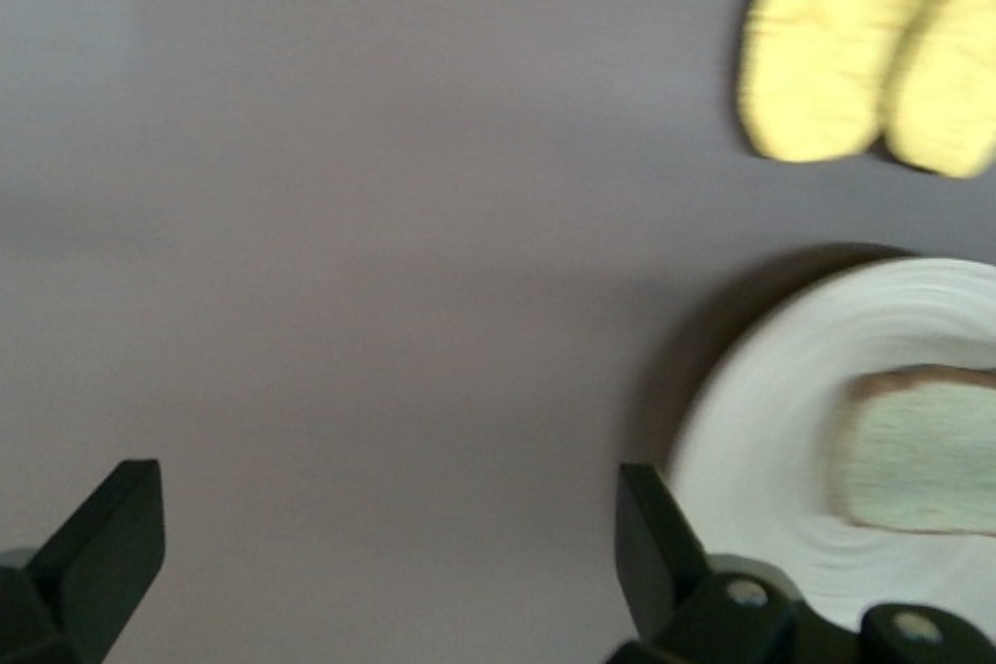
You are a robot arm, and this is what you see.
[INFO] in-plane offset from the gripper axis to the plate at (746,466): Right by 20.3 centimetres, down by 12.1 centimetres
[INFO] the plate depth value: 48.0 centimetres
